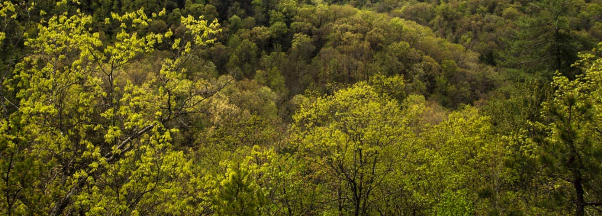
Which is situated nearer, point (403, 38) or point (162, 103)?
point (162, 103)

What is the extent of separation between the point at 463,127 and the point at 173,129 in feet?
47.6

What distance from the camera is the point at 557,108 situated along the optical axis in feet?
31.3

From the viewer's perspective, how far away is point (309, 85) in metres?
61.5

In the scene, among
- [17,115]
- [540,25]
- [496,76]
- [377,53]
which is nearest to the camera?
[17,115]

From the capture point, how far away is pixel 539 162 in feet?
29.7

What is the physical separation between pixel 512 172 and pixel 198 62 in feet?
129

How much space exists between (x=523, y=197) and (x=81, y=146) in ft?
47.3

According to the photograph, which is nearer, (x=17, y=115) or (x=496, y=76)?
(x=17, y=115)

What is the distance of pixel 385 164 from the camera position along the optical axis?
15802mm

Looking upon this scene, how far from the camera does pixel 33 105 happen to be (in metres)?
7.91

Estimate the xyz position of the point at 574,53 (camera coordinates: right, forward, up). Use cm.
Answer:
(2068, 2958, 428)

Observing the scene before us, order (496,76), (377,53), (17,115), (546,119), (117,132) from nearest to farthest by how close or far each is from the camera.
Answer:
(17,115) < (117,132) < (546,119) < (496,76) < (377,53)

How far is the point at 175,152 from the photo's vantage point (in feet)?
29.1

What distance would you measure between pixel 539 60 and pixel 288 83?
138 ft

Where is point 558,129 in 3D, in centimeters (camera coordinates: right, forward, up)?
(560, 860, -43)

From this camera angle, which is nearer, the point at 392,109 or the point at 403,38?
the point at 392,109

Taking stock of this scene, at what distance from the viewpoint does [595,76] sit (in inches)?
478

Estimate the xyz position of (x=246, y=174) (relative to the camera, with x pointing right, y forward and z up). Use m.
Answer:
(-1.22, 8.17, -1.41)

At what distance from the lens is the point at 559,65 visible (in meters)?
29.5

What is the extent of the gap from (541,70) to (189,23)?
1171 inches

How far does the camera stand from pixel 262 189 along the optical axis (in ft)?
35.7

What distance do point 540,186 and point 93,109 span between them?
45.7 ft
